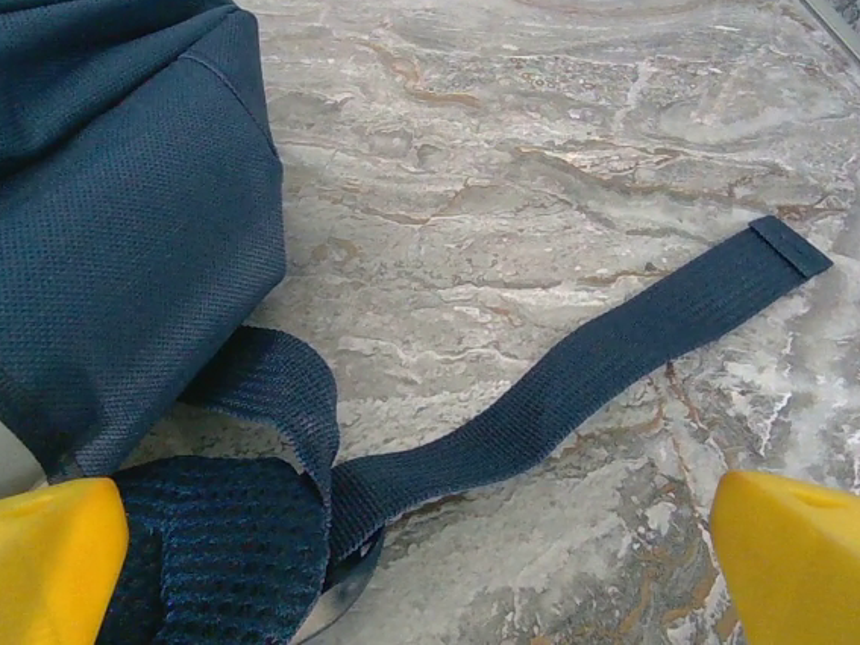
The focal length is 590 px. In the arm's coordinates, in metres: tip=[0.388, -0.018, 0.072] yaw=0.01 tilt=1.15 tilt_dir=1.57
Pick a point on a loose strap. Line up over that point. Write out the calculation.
Loose strap: at (608, 357)
Spot straight below the gripper: (414, 586)
Error right in the picture ≈ 0.055 m
Error up in the picture ≈ 0.057 m
Picture right, in the arm's axes = (cos(yaw), sin(yaw)) = (cos(0.01), sin(0.01)) = (1.000, 0.010)
Picture up, in the arm's axes = (-sin(yaw), cos(yaw)) = (-0.010, 1.000)
Move = error right × picture right + error up × picture up = 0.055 × (1.000, 0.010) + 0.057 × (-0.010, 1.000) = (0.054, 0.058) m
Target = tip + move = (0.388, -0.018) + (0.054, 0.058) = (0.442, 0.040) m
Length of the move = √(0.054² + 0.058²) = 0.079 m
Already lined up (within 0.02 m)? 0.079 ≥ 0.02, so no
